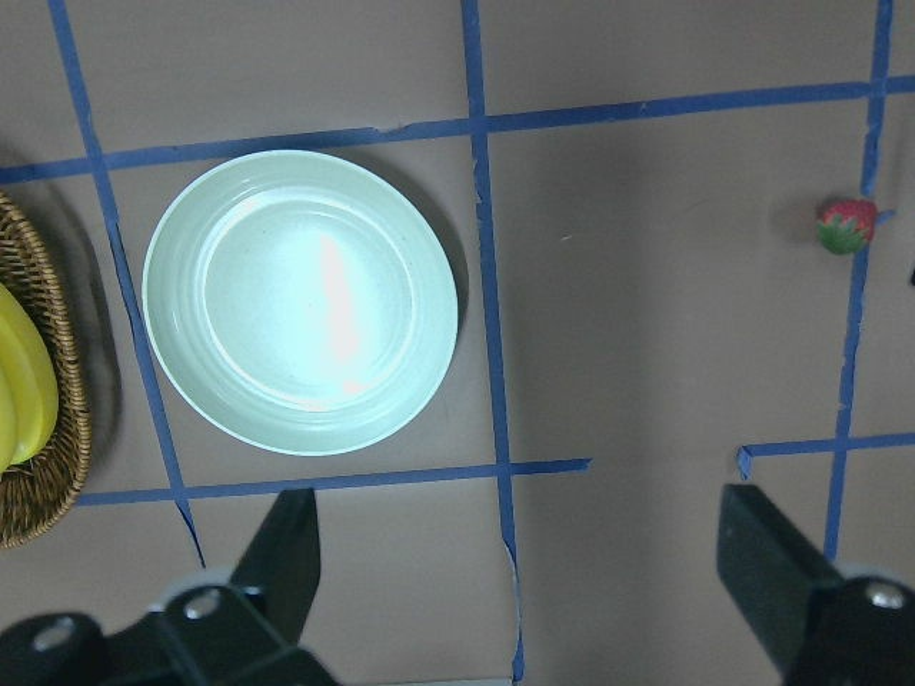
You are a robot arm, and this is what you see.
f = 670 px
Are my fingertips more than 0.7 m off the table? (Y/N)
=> N
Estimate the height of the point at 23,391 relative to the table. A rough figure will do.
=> Its height is 0.05 m.
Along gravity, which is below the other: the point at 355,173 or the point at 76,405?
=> The point at 355,173 is lower.
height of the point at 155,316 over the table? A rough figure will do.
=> Its height is 0.02 m.
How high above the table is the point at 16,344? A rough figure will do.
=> It's 0.05 m up.
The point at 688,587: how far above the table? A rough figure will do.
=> It's 0.00 m up.
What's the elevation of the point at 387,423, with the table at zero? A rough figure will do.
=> It's 0.02 m up.
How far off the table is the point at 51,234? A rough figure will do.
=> Its height is 0.00 m.
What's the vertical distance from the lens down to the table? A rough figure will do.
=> The camera is at 0.42 m.
